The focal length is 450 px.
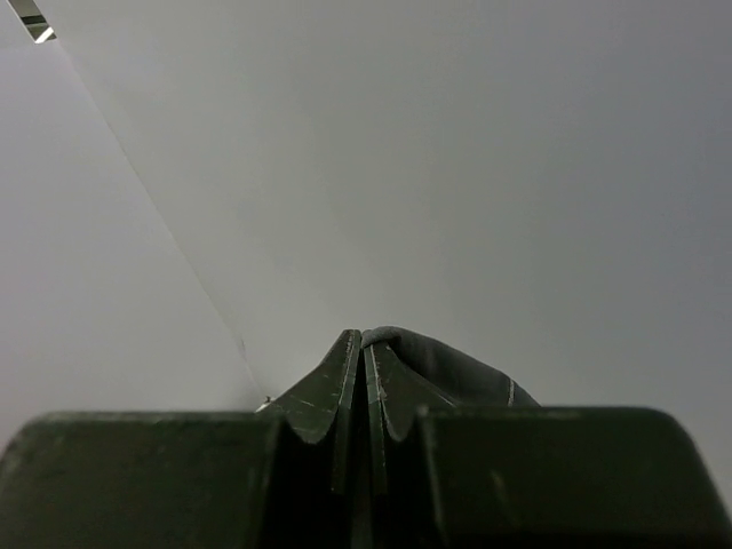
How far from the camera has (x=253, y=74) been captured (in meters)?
0.631

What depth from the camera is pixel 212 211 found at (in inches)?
35.14

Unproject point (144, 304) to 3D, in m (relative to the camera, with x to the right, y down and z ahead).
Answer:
(-0.491, 0.073, 1.014)

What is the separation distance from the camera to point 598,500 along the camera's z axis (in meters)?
0.031

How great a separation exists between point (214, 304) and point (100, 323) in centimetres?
26.5

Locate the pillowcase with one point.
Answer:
(458,372)

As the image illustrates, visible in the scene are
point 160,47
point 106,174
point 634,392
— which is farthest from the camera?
point 106,174

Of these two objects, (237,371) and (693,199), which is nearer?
(693,199)

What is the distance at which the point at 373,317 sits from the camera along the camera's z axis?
77.8 cm

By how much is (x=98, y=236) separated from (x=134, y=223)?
78 mm

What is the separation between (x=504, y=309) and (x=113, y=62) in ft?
2.627

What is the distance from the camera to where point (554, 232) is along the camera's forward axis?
1.646 ft

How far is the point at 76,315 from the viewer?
91.1 cm

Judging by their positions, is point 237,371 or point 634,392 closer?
point 634,392

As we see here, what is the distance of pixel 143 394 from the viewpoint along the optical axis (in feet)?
3.352

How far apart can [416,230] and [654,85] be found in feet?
1.018

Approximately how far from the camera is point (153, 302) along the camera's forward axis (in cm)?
102.9

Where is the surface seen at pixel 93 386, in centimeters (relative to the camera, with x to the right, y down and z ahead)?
(-56.7, 23.9, 94.1)
